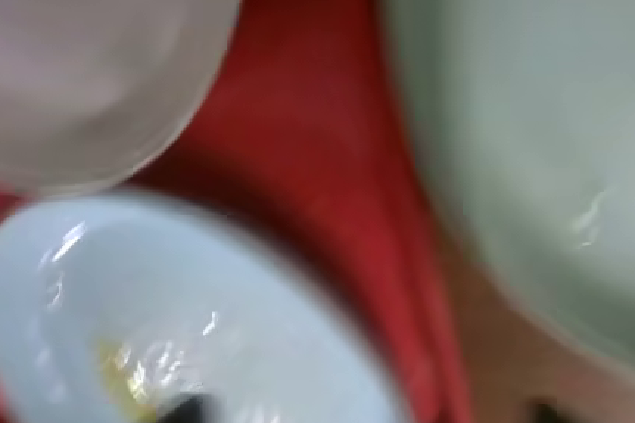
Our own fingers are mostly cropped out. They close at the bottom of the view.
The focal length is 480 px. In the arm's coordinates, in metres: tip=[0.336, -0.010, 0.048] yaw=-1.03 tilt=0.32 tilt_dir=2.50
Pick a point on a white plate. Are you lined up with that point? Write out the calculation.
White plate: pixel (121, 268)
Going straight down, the gripper lands at: (420, 268)
Gap right in the picture ≈ -0.114 m
Gap up in the picture ≈ -0.023 m
Picture right, in the arm's axes = (cos(yaw), sin(yaw)) = (cos(-1.03), sin(-1.03)) = (0.515, -0.857)
Picture up, in the arm's axes = (-sin(yaw), cos(yaw)) = (0.857, 0.515)
Move = gap right × picture right + gap up × picture up = -0.114 × (0.515, -0.857) + (-0.023) × (0.857, 0.515) = (-0.078, 0.086) m
Goal = tip + move = (0.336, -0.010) + (-0.078, 0.086) = (0.258, 0.076) m
Distance to move = √((-0.078)² + 0.086²) = 0.116 m
Lined up (within 0.02 m)? 0.116 ≥ 0.02, so no
